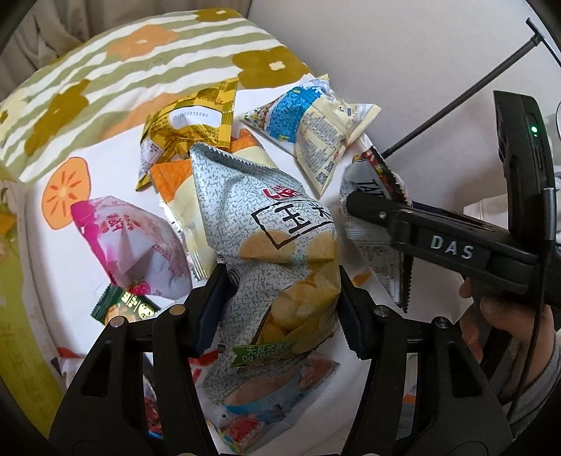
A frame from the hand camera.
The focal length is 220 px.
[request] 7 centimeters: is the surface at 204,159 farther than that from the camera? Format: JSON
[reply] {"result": true}
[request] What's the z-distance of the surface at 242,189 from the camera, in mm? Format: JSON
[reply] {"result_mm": 112}
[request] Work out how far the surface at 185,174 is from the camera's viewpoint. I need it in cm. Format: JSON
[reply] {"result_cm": 14.5}
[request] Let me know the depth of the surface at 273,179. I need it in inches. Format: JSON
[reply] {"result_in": 4.9}
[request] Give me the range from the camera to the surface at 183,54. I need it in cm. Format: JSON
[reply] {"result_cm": 49.4}
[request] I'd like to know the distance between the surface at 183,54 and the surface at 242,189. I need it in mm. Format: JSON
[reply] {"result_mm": 706}
